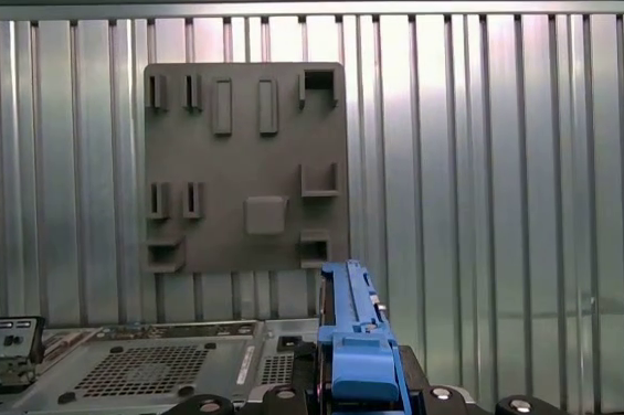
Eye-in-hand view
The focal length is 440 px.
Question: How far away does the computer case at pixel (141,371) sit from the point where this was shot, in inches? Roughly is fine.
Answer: 13 inches

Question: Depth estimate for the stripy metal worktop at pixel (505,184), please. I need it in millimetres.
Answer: 481 millimetres

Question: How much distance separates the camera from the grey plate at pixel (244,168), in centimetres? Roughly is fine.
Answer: 45 centimetres

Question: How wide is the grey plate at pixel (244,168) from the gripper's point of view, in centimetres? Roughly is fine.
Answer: 21 centimetres

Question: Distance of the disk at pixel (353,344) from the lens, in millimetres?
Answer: 126 millimetres

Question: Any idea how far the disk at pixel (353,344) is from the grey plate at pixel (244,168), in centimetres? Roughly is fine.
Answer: 34 centimetres

